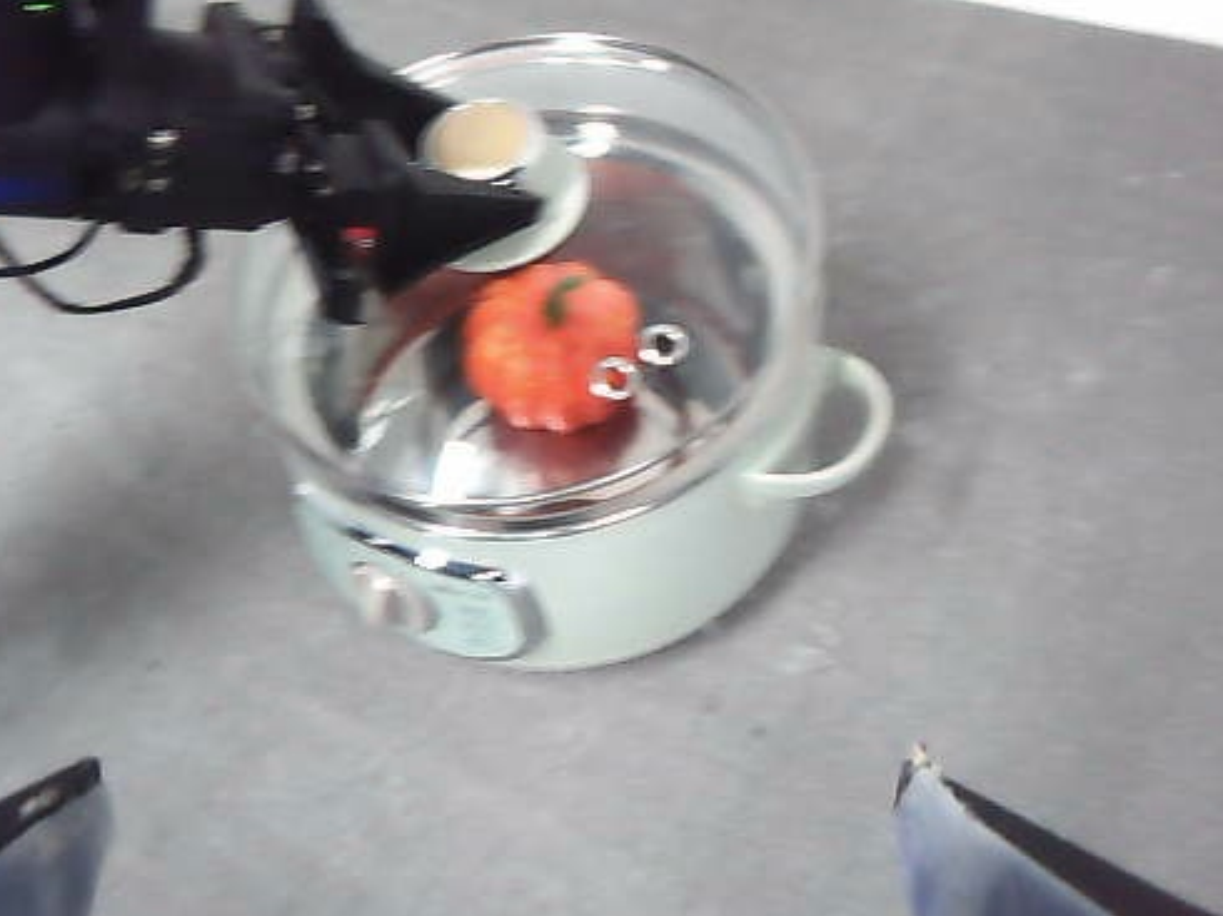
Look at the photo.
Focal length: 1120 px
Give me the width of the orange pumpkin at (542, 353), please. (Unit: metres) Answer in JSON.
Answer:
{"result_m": 0.081}
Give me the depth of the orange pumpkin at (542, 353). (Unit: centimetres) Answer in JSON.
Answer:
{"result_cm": 50.6}
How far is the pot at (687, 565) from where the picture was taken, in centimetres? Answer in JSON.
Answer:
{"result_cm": 46.0}
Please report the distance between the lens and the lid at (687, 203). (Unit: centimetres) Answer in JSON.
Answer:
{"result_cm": 51.7}
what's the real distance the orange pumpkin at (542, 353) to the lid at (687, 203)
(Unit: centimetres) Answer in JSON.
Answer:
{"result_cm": 9.8}
